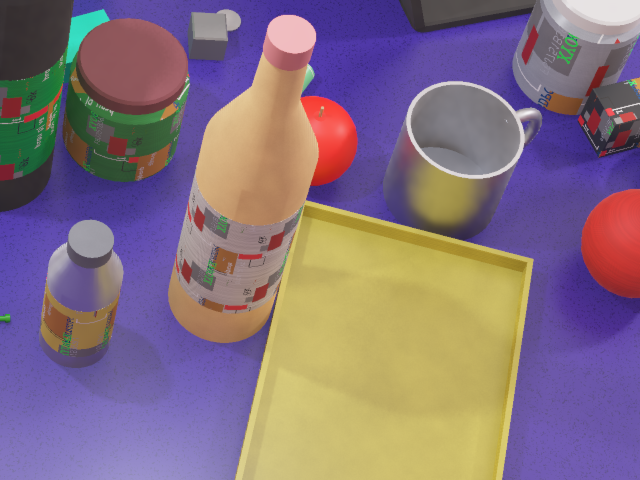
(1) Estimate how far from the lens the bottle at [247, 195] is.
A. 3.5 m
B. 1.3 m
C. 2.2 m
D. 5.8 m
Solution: B.
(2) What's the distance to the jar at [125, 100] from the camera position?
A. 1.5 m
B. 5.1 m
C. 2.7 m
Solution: A.
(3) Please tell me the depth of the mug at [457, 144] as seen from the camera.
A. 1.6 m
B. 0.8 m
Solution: A.
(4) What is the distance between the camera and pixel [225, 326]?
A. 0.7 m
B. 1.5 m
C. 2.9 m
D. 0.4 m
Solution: B.
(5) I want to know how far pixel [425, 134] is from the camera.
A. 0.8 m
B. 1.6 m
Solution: B.
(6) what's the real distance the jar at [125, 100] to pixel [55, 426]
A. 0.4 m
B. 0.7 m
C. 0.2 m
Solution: C.
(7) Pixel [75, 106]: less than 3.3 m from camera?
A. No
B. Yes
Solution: B.
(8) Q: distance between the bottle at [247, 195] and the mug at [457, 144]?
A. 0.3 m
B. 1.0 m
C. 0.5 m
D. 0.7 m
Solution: A.
